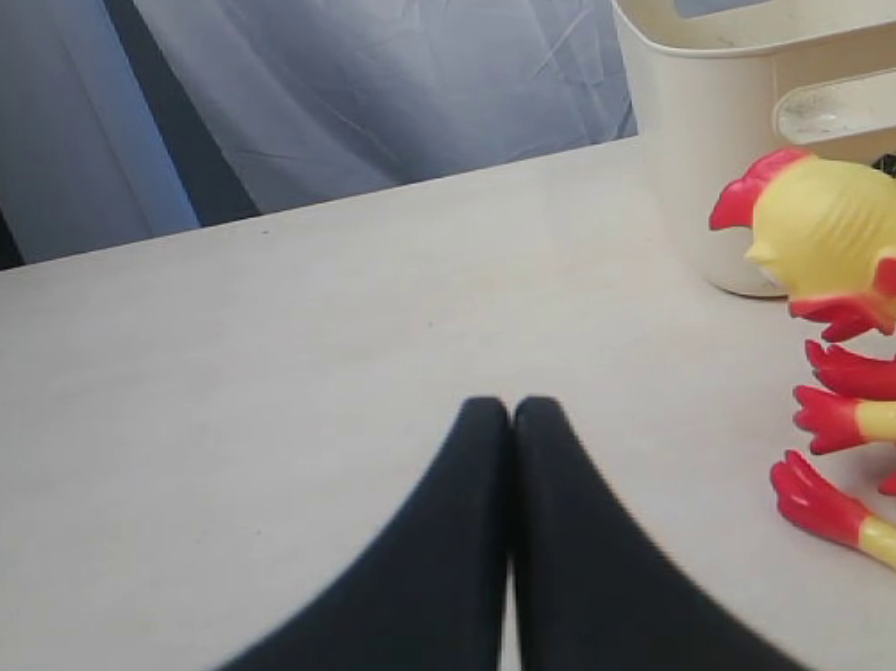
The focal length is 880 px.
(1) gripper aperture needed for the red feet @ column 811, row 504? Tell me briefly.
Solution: Just about 0.8 inches.
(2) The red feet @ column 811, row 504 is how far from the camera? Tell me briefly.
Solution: Depth: 12.7 inches.
